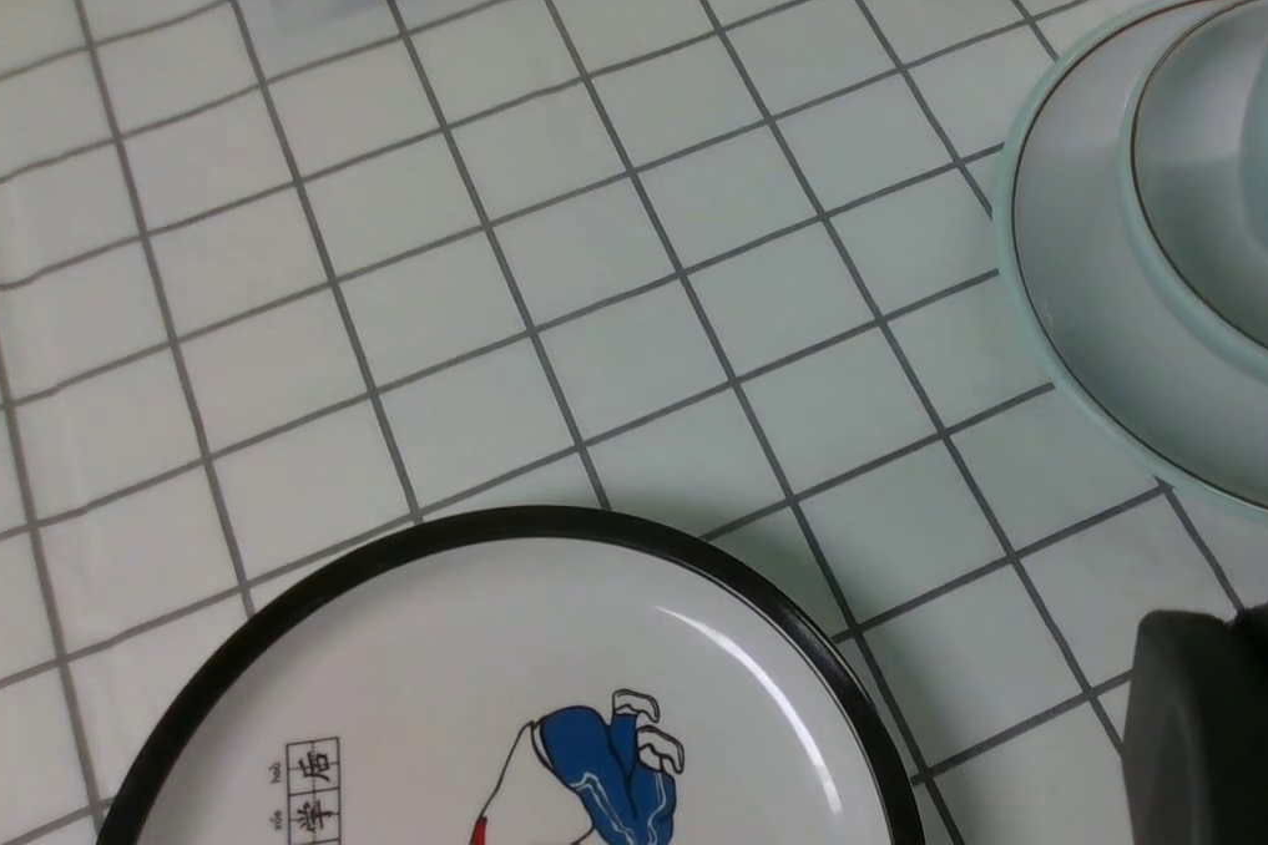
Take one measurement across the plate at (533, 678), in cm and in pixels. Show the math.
Actual size ≈ 15.6 cm
Edges: (195, 676), (853, 676)
Size in the image = 853 - 195 = 658 px
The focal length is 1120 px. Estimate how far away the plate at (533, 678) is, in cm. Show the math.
Distance from the camera = focal length × actual size / size in the image = 1120 × 15.6 / 658 = 26.6 cm
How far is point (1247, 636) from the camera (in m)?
0.109
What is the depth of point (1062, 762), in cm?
28.3
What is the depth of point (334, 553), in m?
0.303
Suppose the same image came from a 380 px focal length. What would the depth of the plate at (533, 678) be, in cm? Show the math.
Distance from the camera = focal length × actual size / size in the image = 380 × 15.6 / 658 = 9.0 cm
